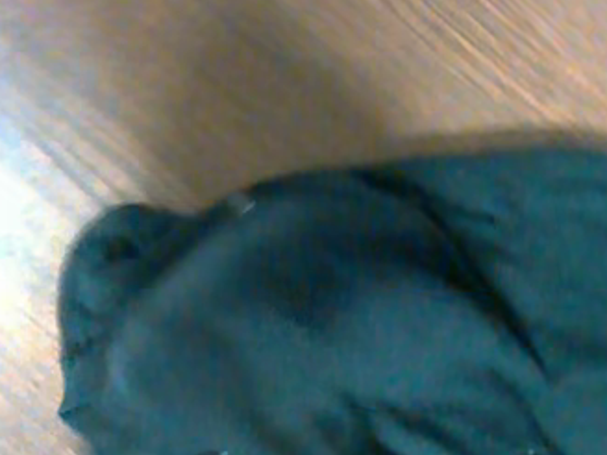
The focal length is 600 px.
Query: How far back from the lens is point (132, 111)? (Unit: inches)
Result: Looks like 13 inches.
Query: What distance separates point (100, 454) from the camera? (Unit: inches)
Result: The camera is 13 inches from point (100, 454).
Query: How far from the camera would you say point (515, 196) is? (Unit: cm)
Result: It's about 29 centimeters away.
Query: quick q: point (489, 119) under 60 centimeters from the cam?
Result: yep
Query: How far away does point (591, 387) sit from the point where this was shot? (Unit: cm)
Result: About 29 centimeters.
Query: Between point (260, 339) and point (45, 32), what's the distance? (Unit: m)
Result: Straight line: 0.19 meters.
